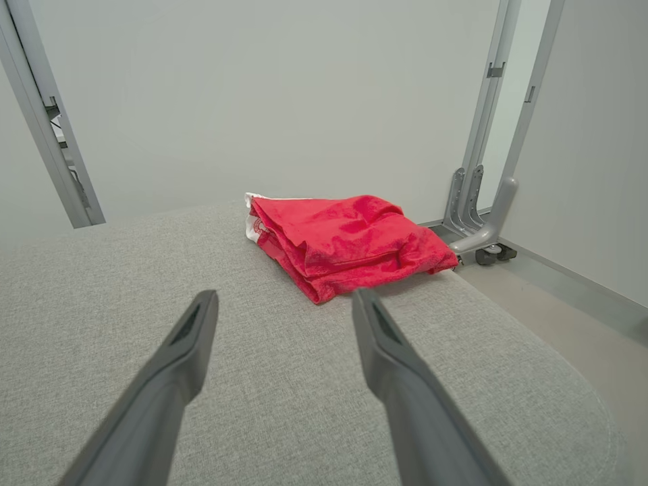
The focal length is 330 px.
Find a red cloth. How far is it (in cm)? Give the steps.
Position in the image: (345, 244)
Opposite edges: (264, 250), (449, 249)
Size in pixels = sqrt((449 - 264)**2 + (250 - 249)**2) = 185 px
True size ~ 18.2 cm
Distance = focal length * true size / size in pixels = 330 * 18.2 / 185 = 32.5 cm
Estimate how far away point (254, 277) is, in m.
0.326
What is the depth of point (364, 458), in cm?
18.9
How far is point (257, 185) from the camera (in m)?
0.751
